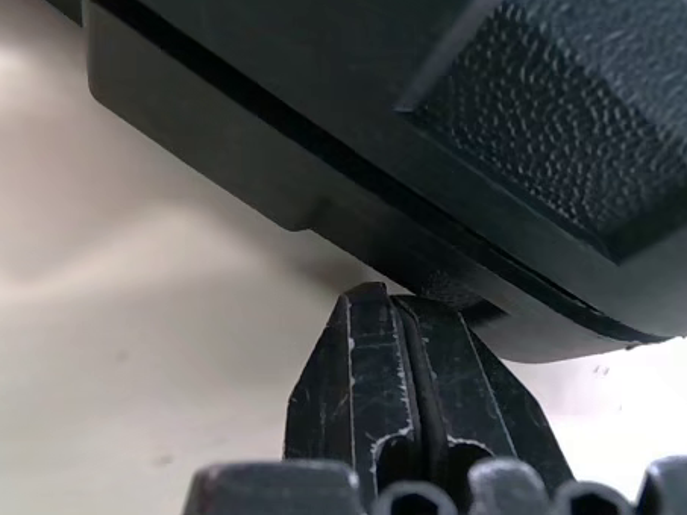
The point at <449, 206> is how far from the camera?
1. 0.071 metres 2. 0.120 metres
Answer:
1. 0.071 metres
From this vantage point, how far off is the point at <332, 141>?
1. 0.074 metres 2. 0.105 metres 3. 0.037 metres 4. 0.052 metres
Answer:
1. 0.074 metres
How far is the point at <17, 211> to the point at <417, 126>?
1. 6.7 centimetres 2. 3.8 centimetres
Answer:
1. 6.7 centimetres
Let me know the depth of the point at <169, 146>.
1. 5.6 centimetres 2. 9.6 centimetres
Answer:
2. 9.6 centimetres
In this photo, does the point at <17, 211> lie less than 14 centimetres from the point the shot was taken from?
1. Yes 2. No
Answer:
1. Yes
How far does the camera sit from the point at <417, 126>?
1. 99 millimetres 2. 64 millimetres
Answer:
2. 64 millimetres
